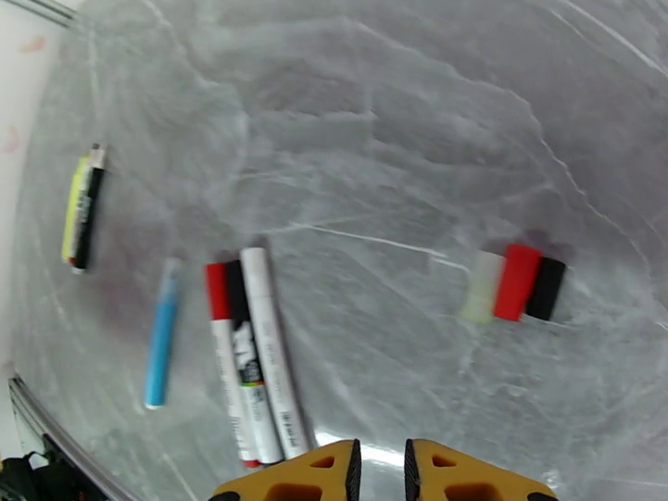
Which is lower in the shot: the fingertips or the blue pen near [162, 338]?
The fingertips.
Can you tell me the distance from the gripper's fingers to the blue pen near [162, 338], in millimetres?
248 mm.
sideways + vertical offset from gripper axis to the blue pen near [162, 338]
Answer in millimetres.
Left 173 mm, then down 92 mm.
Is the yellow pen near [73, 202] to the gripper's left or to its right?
Left.
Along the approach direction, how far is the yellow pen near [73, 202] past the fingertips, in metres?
0.253 m.
